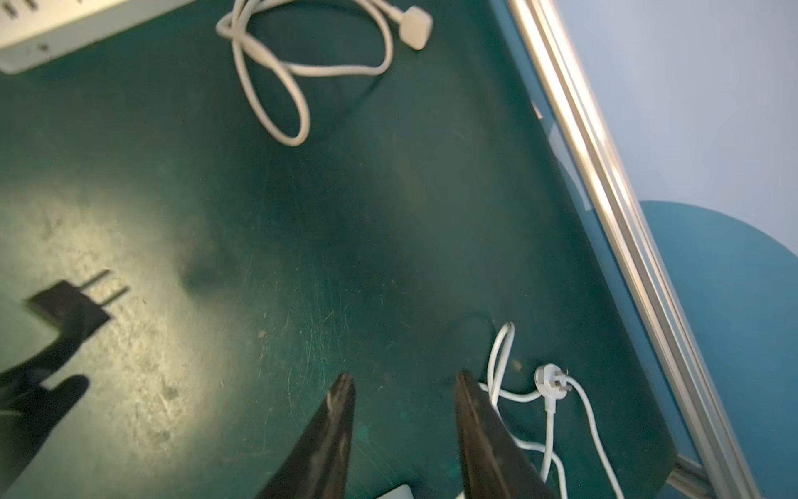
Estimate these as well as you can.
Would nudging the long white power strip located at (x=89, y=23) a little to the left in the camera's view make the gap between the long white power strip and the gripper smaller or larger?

larger

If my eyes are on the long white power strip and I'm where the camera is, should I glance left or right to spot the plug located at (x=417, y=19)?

right

